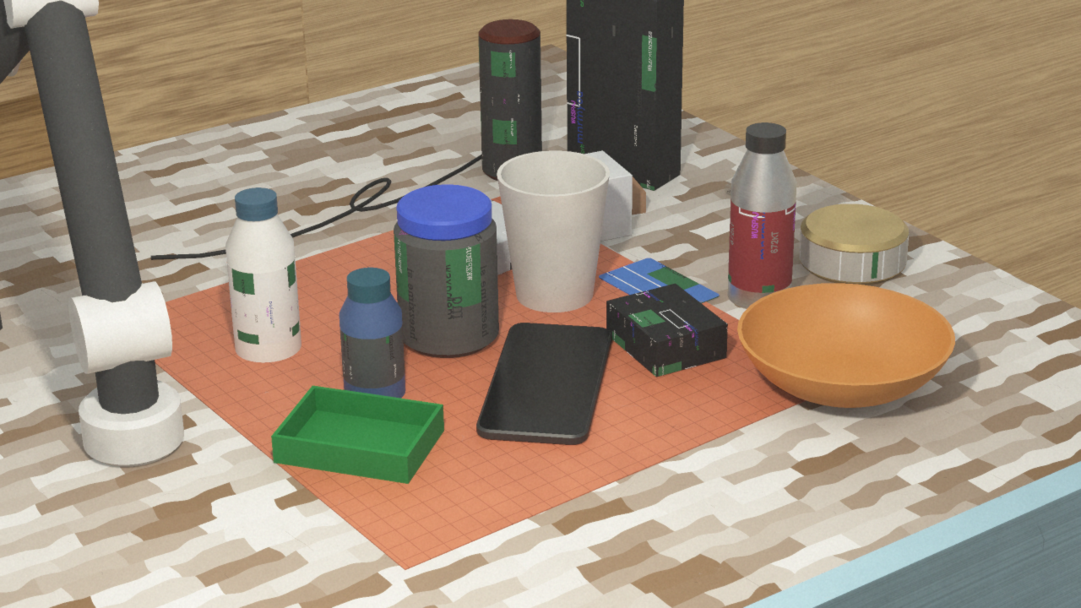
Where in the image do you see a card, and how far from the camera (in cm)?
(654,279), 160.1 cm

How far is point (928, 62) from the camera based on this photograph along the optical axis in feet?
14.06

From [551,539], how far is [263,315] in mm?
314

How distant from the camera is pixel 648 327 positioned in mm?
1469

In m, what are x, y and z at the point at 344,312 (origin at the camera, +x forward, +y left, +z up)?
(1.412, 0.136, -0.006)

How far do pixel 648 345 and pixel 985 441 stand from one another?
0.25 metres

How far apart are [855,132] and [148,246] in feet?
8.16

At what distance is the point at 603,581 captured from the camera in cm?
124.3

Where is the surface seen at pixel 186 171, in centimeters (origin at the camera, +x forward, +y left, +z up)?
(180.7, 31.5, 11.8)

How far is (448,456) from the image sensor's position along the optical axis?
4.500ft

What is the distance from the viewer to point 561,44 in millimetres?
4414

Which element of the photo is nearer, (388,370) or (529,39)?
(388,370)

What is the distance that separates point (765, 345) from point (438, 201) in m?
0.26

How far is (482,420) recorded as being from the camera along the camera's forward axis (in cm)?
139.7

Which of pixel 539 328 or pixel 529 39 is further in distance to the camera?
pixel 529 39

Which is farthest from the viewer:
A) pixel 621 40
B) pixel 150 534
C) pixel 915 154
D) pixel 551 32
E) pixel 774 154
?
pixel 551 32

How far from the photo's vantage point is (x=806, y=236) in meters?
1.60

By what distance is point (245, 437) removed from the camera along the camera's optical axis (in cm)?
139.8
